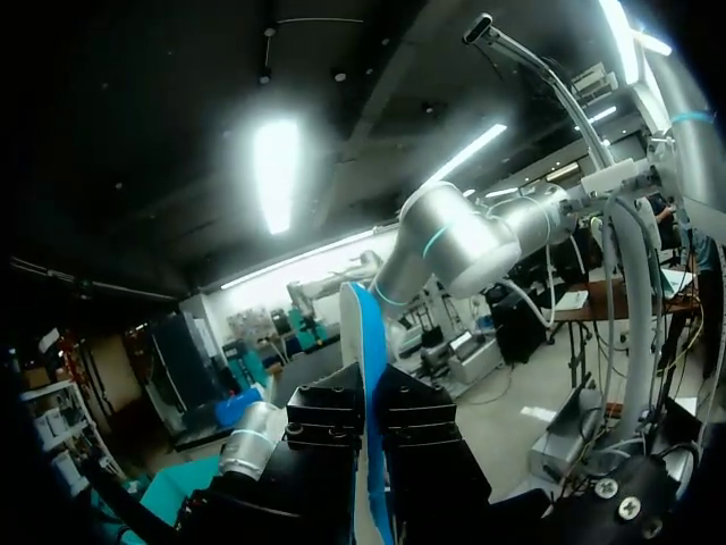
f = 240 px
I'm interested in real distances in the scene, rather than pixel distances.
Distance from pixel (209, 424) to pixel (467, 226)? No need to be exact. Roughly 178 centimeters
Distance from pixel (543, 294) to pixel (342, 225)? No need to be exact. Roughly 498 centimeters
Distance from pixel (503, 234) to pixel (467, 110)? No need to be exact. Roughly 411 centimeters
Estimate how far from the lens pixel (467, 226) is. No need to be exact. Roughly 32 centimeters
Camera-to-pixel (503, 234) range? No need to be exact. Roughly 33 centimeters
